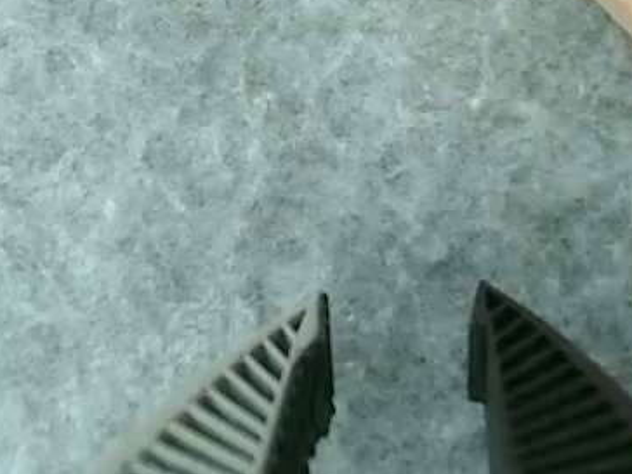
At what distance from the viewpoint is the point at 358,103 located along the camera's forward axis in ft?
0.56

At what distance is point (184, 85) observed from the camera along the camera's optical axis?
0.18m

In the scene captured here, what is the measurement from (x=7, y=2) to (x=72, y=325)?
0.253 feet

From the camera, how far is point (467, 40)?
16.3 centimetres

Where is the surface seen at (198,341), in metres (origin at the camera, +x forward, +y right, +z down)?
(0.169, -0.024, 0.022)

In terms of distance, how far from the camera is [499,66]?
16.1 cm

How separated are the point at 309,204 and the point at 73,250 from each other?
0.174 feet

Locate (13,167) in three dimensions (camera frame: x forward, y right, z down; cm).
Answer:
(18.5, -6.8, -1.6)

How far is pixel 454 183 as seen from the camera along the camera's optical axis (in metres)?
0.16

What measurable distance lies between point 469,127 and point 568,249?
32 millimetres

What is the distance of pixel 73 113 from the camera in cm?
18.4

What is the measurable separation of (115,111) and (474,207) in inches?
3.29

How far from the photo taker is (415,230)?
0.16 meters

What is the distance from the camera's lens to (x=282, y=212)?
0.17 metres

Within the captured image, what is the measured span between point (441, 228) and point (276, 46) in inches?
2.15

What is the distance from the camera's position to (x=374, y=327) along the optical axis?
16.4 cm

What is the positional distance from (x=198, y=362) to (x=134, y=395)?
16 millimetres

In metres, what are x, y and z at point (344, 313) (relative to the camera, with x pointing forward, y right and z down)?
(0.163, 0.006, 0.016)
